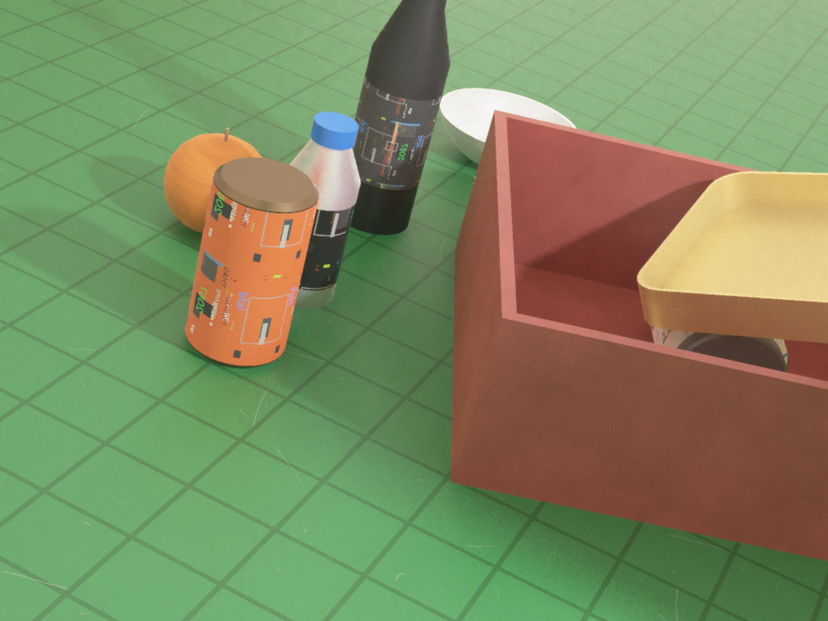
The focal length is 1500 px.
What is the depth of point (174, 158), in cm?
107.3
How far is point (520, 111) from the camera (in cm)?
136.8
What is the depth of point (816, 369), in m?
1.13
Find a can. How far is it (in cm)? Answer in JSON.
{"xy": [251, 261], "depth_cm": 91.7}
